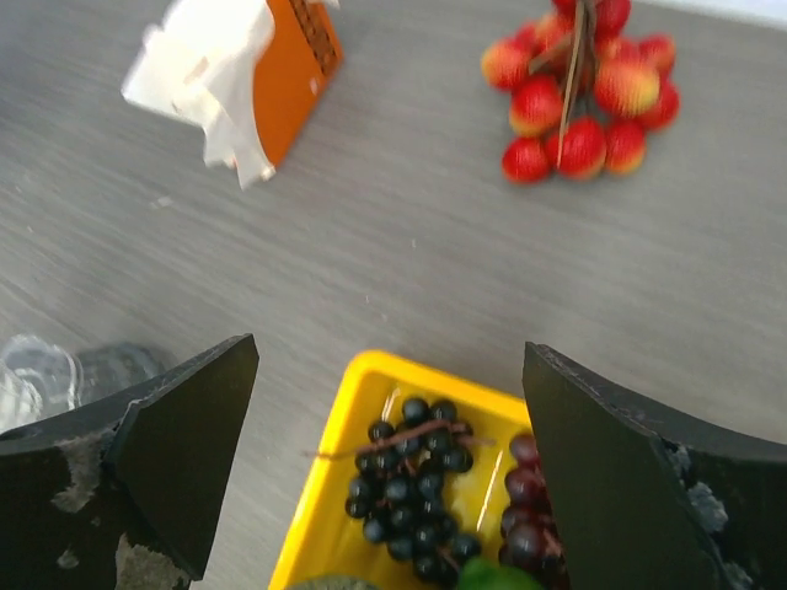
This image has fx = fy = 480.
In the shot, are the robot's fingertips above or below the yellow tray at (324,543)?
above

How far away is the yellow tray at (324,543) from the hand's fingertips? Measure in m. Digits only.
0.218

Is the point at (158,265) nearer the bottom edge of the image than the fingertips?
no

